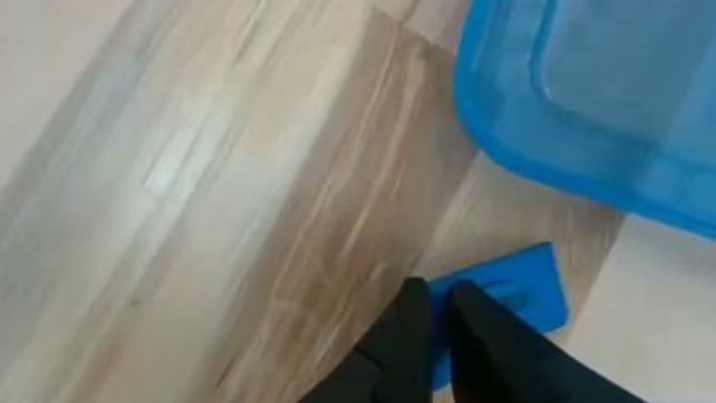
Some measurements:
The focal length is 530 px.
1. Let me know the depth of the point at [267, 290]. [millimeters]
~121 mm.
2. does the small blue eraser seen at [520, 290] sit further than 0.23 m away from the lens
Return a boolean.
False
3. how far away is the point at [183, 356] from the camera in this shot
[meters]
~0.118 m.
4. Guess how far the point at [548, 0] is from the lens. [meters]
~0.136 m.
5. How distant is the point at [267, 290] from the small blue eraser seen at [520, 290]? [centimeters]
~5.9 cm.
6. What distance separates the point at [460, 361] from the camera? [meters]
~0.086 m.
